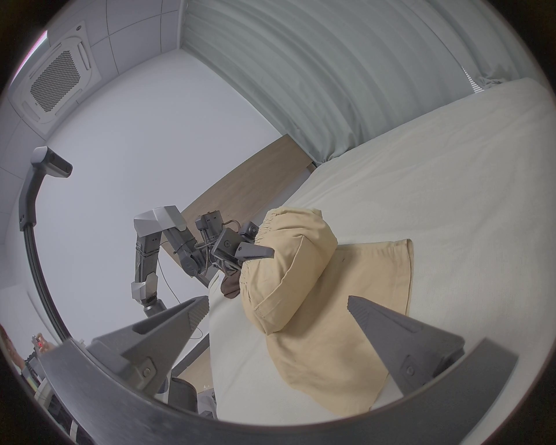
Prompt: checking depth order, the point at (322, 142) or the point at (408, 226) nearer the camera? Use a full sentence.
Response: Checking the point at (322, 142) against the point at (408, 226), the one with less depth is the point at (408, 226).

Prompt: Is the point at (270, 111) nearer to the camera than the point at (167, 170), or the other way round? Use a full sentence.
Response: Out of the point at (167, 170) and the point at (270, 111), closest to the camera is the point at (167, 170).

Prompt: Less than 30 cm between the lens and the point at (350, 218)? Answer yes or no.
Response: No

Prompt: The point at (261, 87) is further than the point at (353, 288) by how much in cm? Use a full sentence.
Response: The camera's distance to the point at (261, 87) is greater than its distance to the point at (353, 288) by 90.5 cm.

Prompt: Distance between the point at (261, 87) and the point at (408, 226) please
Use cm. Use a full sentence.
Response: Measured in 3D, the distance from the point at (261, 87) to the point at (408, 226) is 162.4 cm.

